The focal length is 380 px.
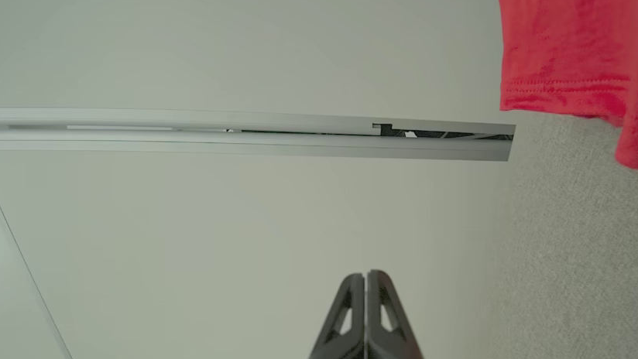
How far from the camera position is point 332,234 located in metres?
0.77

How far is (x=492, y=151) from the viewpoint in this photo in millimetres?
672

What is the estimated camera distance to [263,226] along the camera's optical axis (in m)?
0.78

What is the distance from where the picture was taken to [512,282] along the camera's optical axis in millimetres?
317

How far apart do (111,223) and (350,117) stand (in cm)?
53.7

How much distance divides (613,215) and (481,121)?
0.50m

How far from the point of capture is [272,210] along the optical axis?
2.524ft

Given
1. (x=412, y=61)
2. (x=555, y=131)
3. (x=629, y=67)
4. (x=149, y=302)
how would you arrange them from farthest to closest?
(x=149, y=302) → (x=412, y=61) → (x=555, y=131) → (x=629, y=67)

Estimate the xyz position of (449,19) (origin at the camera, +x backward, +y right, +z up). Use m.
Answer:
(-0.617, 0.201, 0.244)

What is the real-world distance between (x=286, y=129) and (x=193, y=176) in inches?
8.06

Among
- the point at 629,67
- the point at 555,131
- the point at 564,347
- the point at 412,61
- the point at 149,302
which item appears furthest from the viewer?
the point at 149,302

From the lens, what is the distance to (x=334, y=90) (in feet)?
2.24

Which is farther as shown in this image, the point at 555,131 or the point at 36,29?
the point at 36,29

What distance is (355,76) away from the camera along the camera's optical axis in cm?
66.9

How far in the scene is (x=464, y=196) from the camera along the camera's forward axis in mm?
701

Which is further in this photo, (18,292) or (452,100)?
(18,292)

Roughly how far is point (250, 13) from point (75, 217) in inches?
21.41

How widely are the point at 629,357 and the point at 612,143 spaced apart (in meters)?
0.12

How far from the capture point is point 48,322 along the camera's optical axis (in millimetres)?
937

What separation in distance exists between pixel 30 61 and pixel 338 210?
1.920 ft

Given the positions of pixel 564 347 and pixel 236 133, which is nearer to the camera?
pixel 564 347

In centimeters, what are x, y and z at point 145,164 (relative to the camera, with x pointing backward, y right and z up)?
(-77.0, -32.5, 2.4)

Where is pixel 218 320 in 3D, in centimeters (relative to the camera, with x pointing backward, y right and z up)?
(-87.8, -23.8, -33.0)
